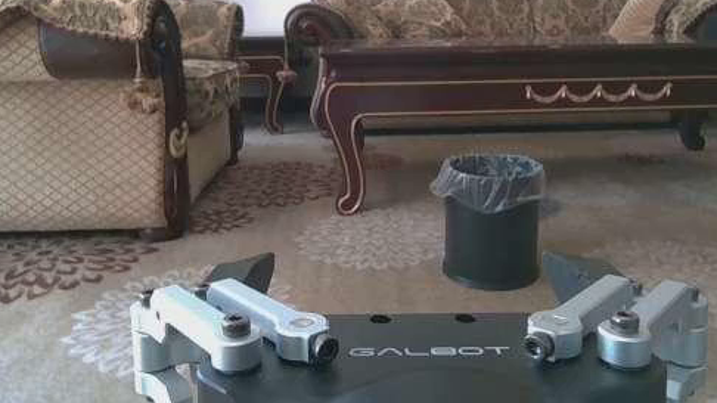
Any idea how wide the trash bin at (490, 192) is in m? 0.20 metres
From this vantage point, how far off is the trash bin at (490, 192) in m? 1.23 metres
